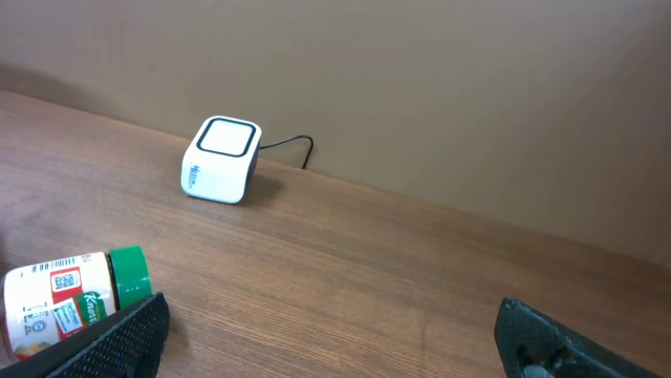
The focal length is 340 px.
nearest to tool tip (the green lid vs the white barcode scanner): green lid
